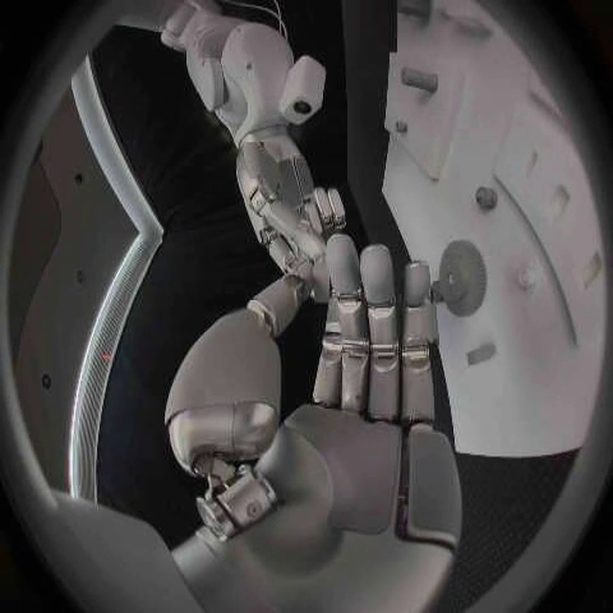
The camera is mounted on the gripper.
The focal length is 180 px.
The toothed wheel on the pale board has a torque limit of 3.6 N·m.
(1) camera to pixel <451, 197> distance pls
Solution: Estimated at 0.132 m.
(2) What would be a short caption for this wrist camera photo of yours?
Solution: Robotic hand beside a pale board with parts
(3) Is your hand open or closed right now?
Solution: Open
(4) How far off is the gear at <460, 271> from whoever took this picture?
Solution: That's 0.128 m.
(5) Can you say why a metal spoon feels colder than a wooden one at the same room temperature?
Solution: Metal conducts heat away from the skin faster than wood does.
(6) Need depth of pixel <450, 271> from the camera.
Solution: About 0.141 m.
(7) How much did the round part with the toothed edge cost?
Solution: I can't tell from the photo.
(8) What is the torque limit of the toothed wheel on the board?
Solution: 3.6 N·m
